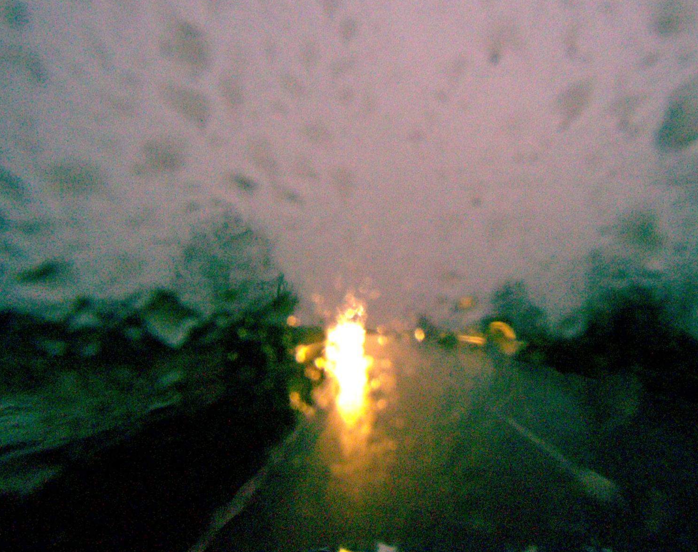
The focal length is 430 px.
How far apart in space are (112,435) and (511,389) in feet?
48.4

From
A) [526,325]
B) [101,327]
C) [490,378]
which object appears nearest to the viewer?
[490,378]

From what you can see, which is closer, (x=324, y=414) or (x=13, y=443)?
(x=324, y=414)

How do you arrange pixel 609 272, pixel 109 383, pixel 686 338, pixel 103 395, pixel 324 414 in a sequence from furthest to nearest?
pixel 686 338 → pixel 109 383 → pixel 103 395 → pixel 609 272 → pixel 324 414

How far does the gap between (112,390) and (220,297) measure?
20.1 m

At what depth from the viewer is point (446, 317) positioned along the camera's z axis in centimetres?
296

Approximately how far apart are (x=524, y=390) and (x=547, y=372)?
365 cm

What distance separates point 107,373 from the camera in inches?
2002

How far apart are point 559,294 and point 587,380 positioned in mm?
9799

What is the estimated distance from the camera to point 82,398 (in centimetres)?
2769

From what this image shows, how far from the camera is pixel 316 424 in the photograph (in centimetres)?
723

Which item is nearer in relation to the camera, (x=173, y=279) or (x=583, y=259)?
(x=583, y=259)

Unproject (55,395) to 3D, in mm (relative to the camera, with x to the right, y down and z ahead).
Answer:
(-19602, 8216, 30264)

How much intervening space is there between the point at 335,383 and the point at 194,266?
9.06 m

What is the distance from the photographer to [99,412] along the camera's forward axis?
22.3 meters

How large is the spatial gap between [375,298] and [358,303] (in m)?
0.20

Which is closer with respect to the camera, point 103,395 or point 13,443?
point 13,443

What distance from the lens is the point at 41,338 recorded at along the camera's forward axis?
3315 inches

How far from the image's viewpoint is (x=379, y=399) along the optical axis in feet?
30.5

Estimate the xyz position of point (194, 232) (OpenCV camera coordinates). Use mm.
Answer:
(-6326, -1703, 19194)

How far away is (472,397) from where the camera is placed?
29.8 ft

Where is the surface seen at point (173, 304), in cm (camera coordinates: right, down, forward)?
(-699, 128, 1817)

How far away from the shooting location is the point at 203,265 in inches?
706
